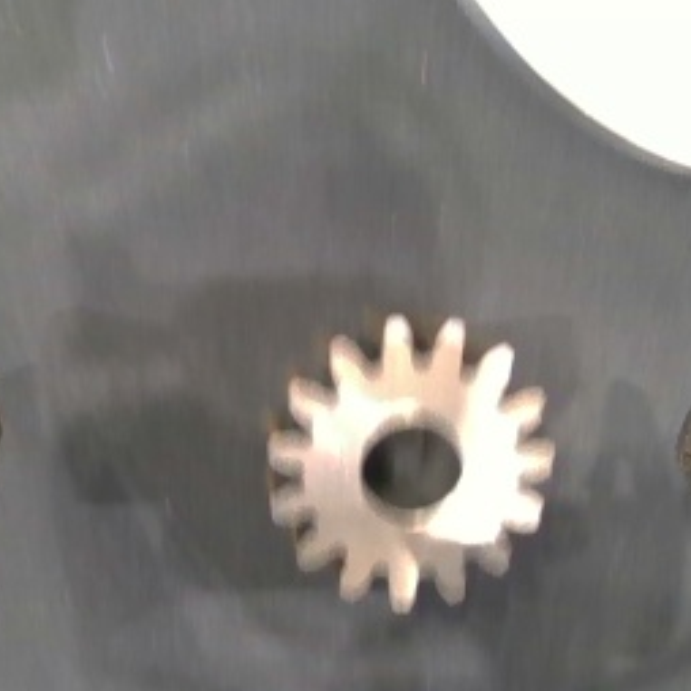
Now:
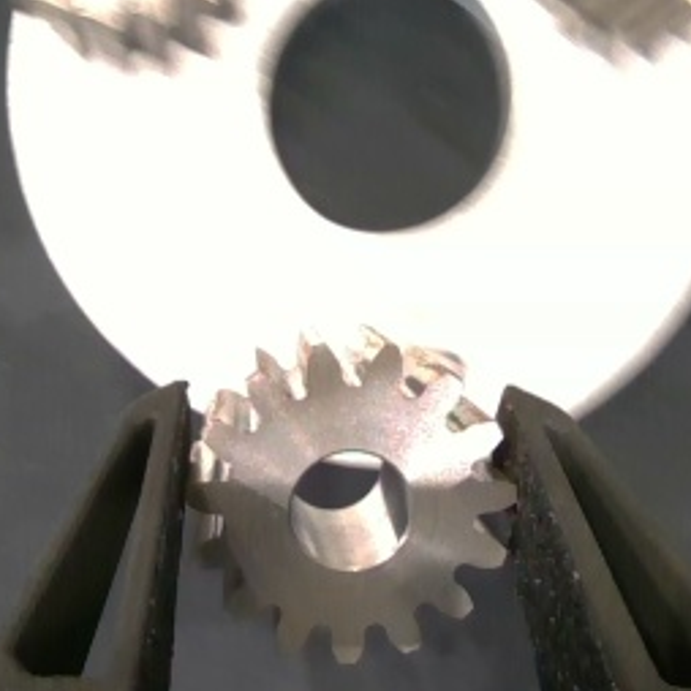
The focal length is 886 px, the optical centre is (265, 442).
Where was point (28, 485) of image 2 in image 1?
[300, 136]
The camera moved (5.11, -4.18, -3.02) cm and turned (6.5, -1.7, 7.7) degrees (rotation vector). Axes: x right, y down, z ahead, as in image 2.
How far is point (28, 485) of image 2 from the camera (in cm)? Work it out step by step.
Same point in image 1: (300, 136)
Lens distortion: small
Corrected for the turn = (300, 136) rotated by (-6.5, 1.7, -7.7) degrees = (291, 241)
Parallax in x = 291 - 28 = 263 px
Pixels from centre = 291 - 265 = 26 px
Depth = (focal length * move right - pixels from centre * move ahead) / parallax = (886 * 5.11 - 26 * (-3.02)) / 263 = (4527.46 - (-78.52)) / 263 = 4605.98 / 263 = 17.5 cm
